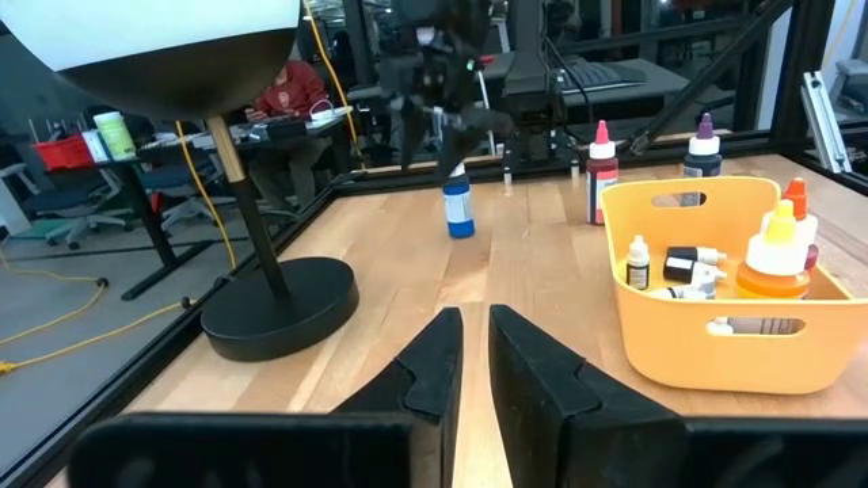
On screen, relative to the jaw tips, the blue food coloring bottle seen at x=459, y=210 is higher.
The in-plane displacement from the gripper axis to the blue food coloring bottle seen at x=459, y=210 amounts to 1.4 cm to the right and 8.3 cm down.
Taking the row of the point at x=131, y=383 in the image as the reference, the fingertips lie above it.
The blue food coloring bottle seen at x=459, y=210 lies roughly 42.3 cm from the fingertips.
